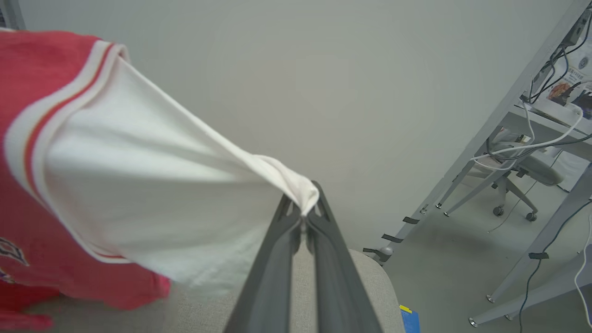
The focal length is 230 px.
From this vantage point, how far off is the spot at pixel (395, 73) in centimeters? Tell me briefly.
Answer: About 47 cm from the camera.
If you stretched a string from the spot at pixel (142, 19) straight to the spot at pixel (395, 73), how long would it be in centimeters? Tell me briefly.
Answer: 58 cm
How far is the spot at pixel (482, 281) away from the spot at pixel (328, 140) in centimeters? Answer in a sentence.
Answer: I get 135 cm.
